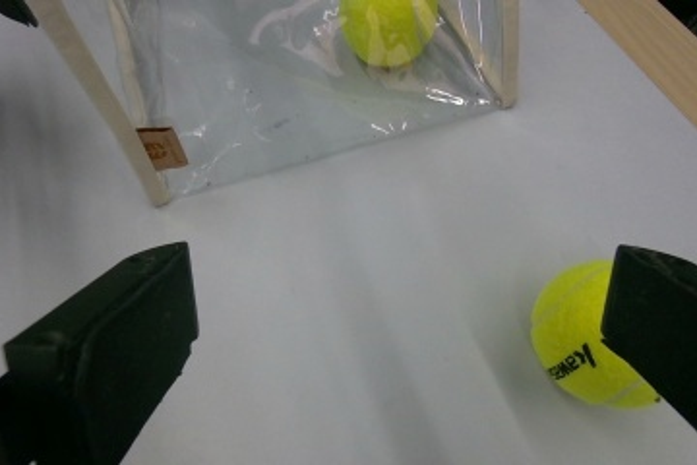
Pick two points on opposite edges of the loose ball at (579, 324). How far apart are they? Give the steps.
True size ~ 5.9 cm
Opposite edges: (562, 271), (607, 405)
Apparent size = sqrt((607 - 562)**2 + (405 - 271)**2) = 141 px
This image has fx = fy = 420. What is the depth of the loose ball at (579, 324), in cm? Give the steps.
Distance = focal length * true size / apparent size = 420 * 5.9 / 141 = 17.6 cm
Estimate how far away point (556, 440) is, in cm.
20.4
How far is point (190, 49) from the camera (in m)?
0.31
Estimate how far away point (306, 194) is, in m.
0.26
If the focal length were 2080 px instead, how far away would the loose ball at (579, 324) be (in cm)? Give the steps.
Distance = focal length * true size / apparent size = 2080 * 5.9 / 141 = 87.0 cm
